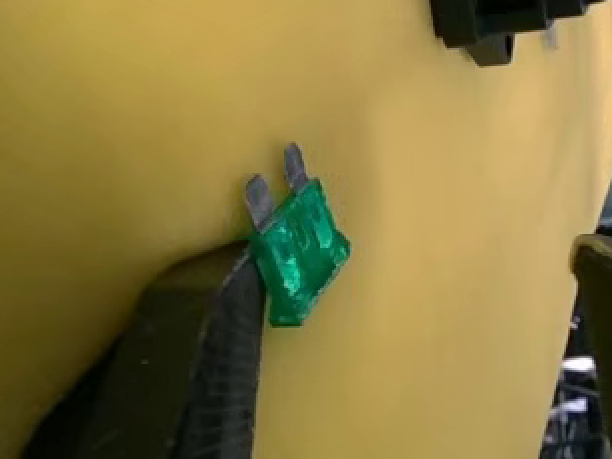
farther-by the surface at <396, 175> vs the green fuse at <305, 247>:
3.8 cm
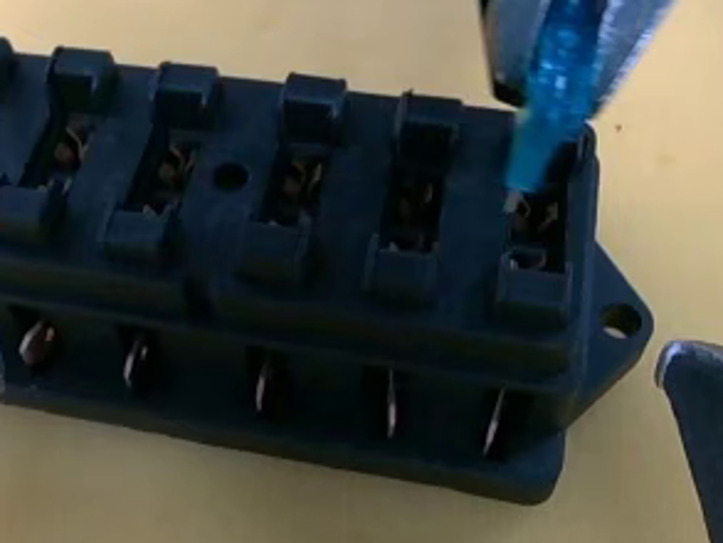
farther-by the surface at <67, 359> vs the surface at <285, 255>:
2.1 cm
